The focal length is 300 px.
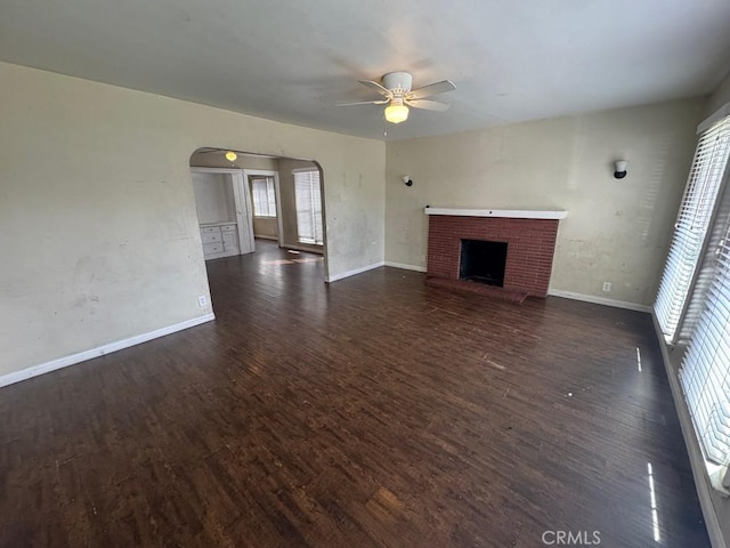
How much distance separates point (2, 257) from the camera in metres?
2.42

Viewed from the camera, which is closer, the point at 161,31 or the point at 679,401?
the point at 161,31

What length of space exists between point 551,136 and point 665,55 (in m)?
2.04

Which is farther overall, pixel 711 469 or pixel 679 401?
pixel 679 401

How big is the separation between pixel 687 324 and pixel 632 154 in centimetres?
232

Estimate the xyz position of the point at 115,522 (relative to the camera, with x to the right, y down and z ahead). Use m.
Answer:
(-1.23, 1.22, 1.47)

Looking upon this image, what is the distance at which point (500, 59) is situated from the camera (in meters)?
2.22

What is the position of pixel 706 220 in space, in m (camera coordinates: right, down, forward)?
(2.84, -0.44, 2.48)

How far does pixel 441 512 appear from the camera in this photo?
4.92 feet

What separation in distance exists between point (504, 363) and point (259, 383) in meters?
2.22

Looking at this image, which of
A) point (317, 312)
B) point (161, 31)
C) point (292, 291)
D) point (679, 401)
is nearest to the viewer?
point (161, 31)

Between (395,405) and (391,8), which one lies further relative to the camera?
(395,405)

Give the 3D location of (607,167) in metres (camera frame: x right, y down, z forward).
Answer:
(3.12, -1.37, 3.84)

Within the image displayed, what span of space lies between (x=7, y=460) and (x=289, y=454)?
1.73 m

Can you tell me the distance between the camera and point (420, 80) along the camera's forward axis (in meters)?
2.60

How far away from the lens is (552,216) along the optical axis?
4223 mm

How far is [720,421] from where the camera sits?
151 cm

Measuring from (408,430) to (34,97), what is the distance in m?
3.90

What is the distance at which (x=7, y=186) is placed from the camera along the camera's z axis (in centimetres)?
238

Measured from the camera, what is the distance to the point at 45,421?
215 centimetres

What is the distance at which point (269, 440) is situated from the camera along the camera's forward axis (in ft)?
6.41

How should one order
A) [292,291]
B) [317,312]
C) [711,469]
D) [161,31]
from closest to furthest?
[711,469], [161,31], [317,312], [292,291]

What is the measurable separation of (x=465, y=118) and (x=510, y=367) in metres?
3.20
